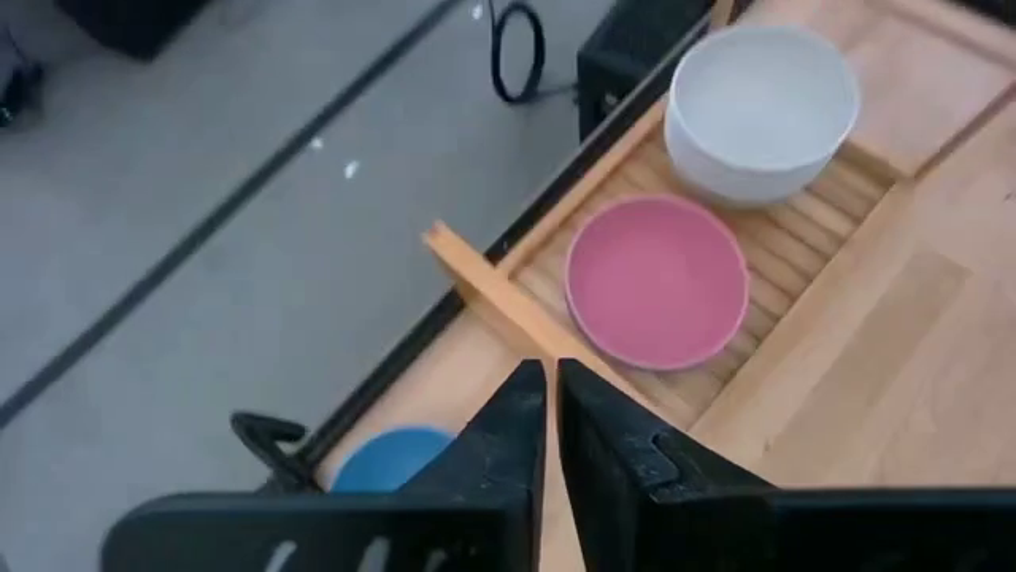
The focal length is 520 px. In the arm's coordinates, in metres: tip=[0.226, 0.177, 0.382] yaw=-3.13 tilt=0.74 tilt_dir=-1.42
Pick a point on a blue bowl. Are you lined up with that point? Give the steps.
Blue bowl: pixel (397, 453)
Where the gripper would land if it went straight down: (579, 471)
Gap right in the image ≈ -0.154 m
Gap up in the image ≈ 0.013 m
Image right, in the arm's axes = (cos(yaw), sin(yaw)) = (cos(-3.13), sin(-3.13)) = (-1.000, -0.012)
Image up, in the arm's axes = (-sin(yaw), cos(yaw)) = (0.012, -1.000)
Move = gap right * image right + gap up * image up = -0.154 * (-1.000, -0.012) + 0.013 * (0.012, -1.000) = (0.154, -0.011) m
New position = tip + move = (0.226, 0.177) + (0.154, -0.011) = (0.380, 0.166) m
Length of the move = sqrt(0.154^2 + (-0.011)^2) = 0.154 m
Lined up (within 0.02 m)? 0.154 >= 0.02, so no
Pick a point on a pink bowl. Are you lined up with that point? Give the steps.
Pink bowl: pixel (654, 272)
Where the gripper would land if it went straight down: (579, 471)
Gap right in the image ≈ 0.077 m
Gap up in the image ≈ 0.166 m
Image right, in the arm's axes = (cos(yaw), sin(yaw)) = (cos(-3.13), sin(-3.13)) = (-1.000, -0.012)
Image up, in the arm's axes = (-sin(yaw), cos(yaw)) = (0.012, -1.000)
Move = gap right * image right + gap up * image up = 0.077 * (-1.000, -0.012) + 0.166 * (0.012, -1.000) = (-0.075, -0.167) m
New position = tip + move = (0.226, 0.177) + (-0.075, -0.167) = (0.151, 0.010) m
Length of the move = sqrt((-0.075)^2 + (-0.167)^2) = 0.183 m
Lined up (within 0.02 m)? 0.183 >= 0.02, so no
